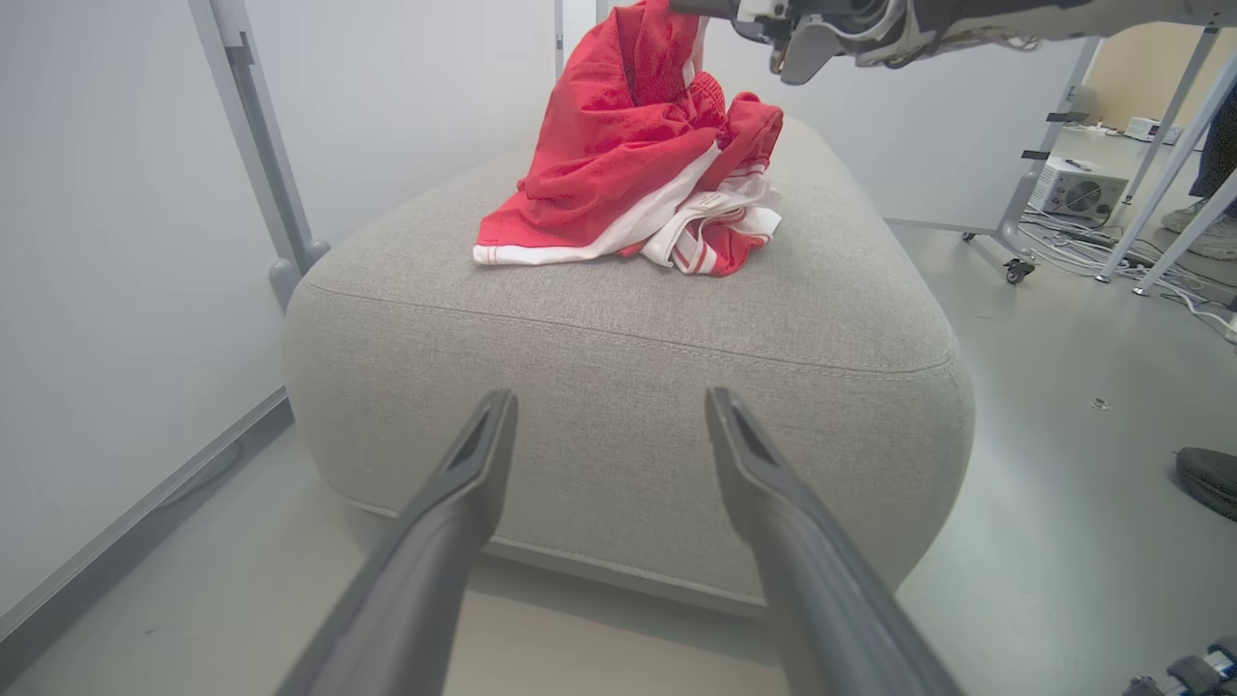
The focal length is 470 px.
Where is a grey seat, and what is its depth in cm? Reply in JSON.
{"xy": [818, 332], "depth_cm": 30.9}
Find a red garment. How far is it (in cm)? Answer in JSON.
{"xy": [642, 143], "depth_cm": 33.3}
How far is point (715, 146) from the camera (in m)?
0.338
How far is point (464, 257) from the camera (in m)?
0.364
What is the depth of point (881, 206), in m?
1.275
